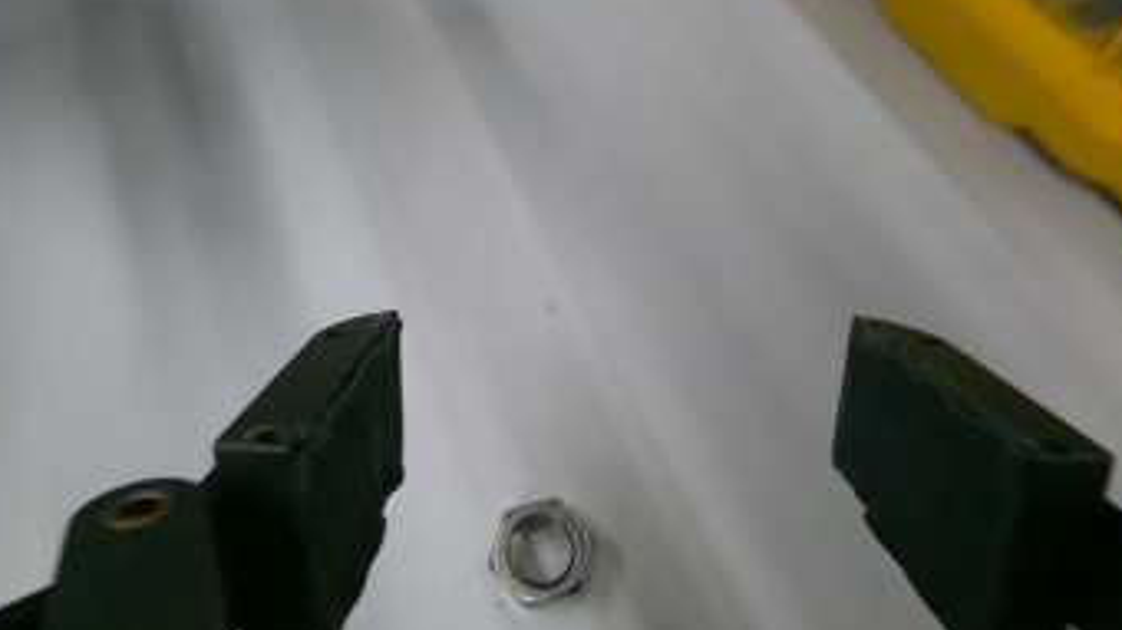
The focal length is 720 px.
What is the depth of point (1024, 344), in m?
0.173
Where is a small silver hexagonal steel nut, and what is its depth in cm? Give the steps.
Location: (539, 516)
Edges: (505, 517), (580, 591)
Span in the image = √((580 − 505)² + (591 − 517)²) = 105 px
Physical span ≈ 2.2 cm
Depth = focal length × physical span / span in the image = 720 × 2.2 / 105 = 15.1 cm
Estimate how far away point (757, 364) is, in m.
0.178
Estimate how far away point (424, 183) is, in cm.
21.4
